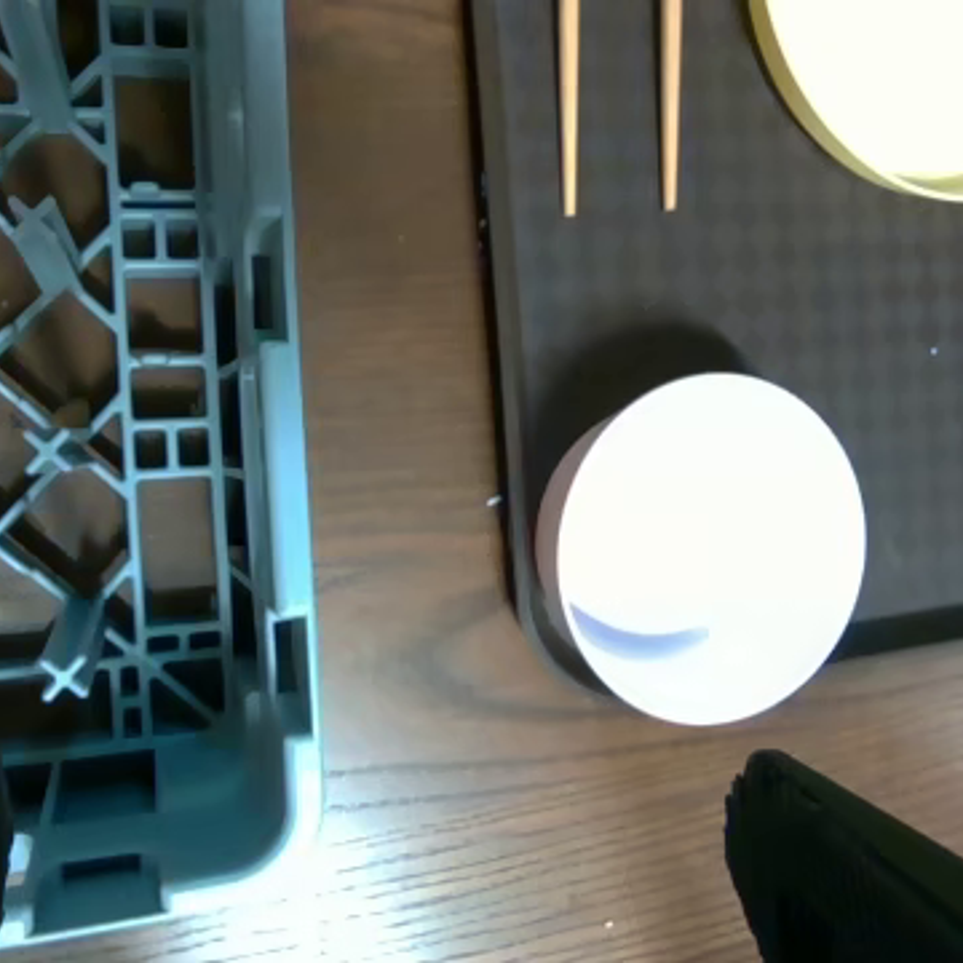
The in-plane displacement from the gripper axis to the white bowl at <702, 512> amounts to 12.8 cm right and 8.6 cm down.
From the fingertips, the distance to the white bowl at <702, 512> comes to 27.4 cm.
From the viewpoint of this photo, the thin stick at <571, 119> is 32.0 cm away.
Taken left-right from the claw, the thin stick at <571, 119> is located 7.3 cm right.
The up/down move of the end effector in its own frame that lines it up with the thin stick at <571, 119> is 5.2 cm up.
